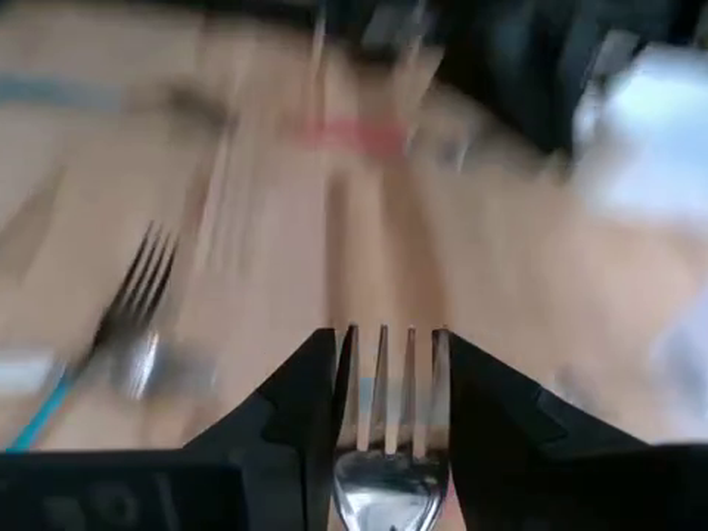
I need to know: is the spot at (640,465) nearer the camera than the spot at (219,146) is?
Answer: Yes
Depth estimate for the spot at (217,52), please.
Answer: Approx. 48.2 centimeters
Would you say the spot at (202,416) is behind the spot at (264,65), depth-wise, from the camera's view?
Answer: No
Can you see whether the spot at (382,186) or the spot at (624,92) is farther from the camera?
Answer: The spot at (624,92)
